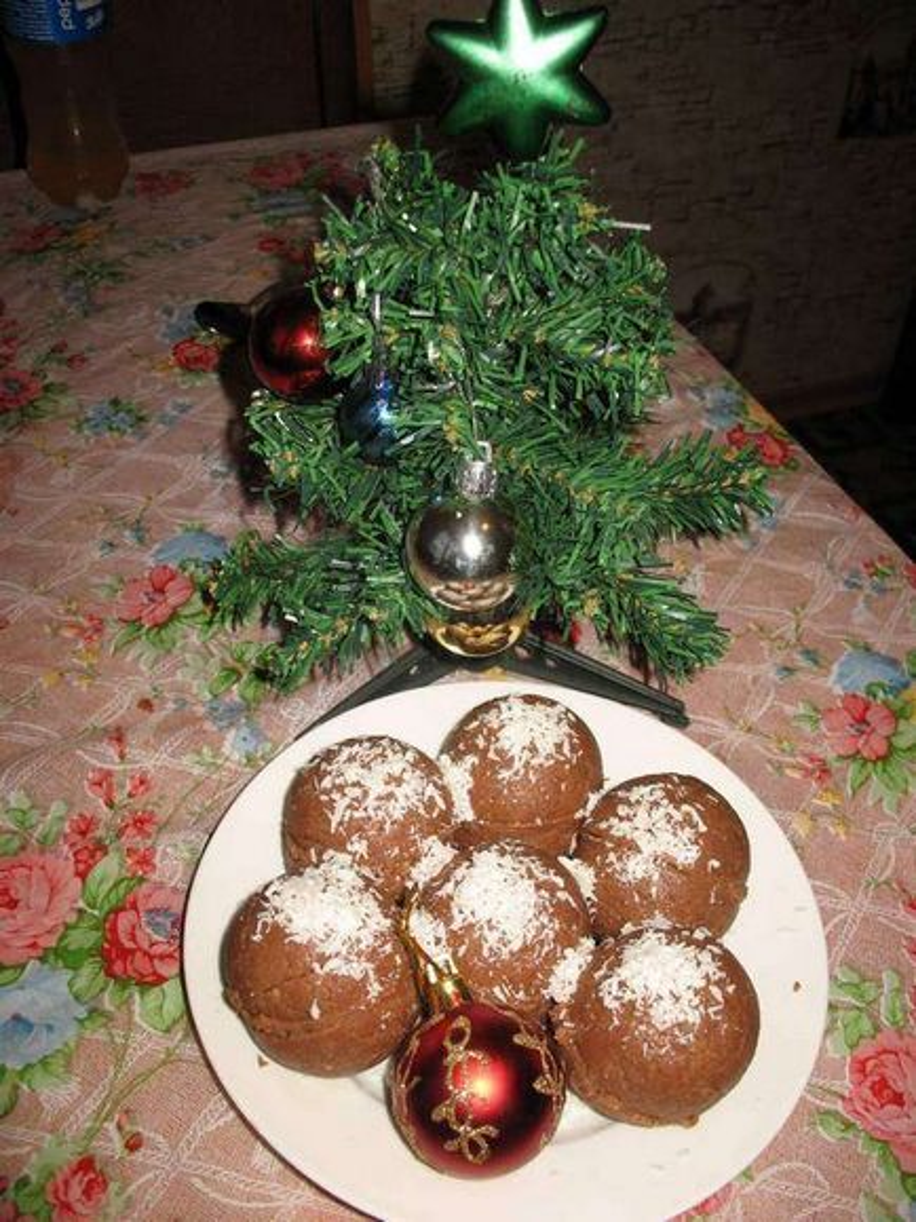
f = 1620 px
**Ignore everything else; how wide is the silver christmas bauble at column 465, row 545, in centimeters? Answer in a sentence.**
Measured across, the silver christmas bauble at column 465, row 545 comes to 3.8 centimeters.

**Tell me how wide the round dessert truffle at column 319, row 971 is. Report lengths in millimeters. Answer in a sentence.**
The round dessert truffle at column 319, row 971 has a width of 57 millimeters.

